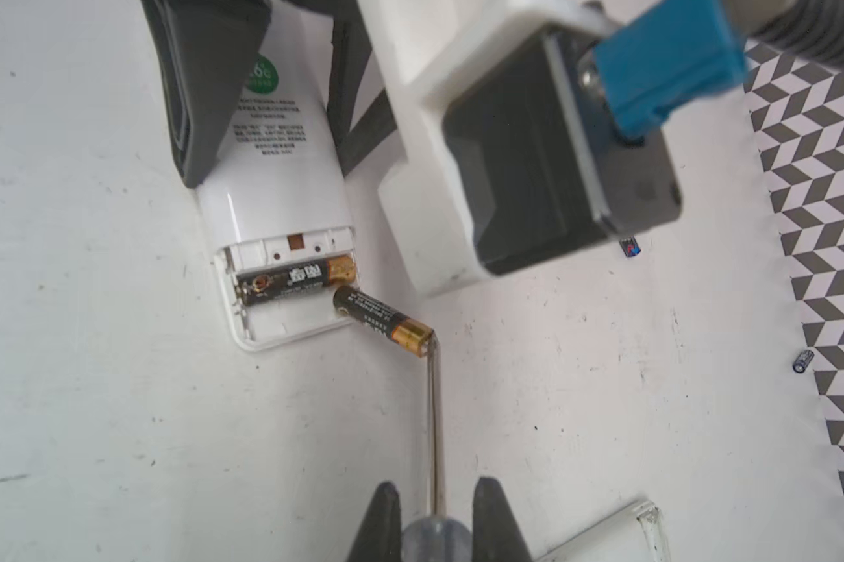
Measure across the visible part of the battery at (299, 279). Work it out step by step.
Real span ≈ 4.5 cm
Edge pixels: (236, 292), (355, 268)
Apparent span = sqrt((355 - 236)^2 + (292 - 268)^2) = 121 px
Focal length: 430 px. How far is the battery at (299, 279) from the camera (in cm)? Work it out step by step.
Depth = focal length * real span / apparent span = 430 * 4.5 / 121 = 16.0 cm
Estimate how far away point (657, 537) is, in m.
0.254
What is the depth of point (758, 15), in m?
0.055
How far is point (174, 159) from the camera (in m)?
0.146
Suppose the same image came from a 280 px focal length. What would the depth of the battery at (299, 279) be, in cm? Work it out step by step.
Depth = focal length * real span / apparent span = 280 * 4.5 / 121 = 10.4 cm
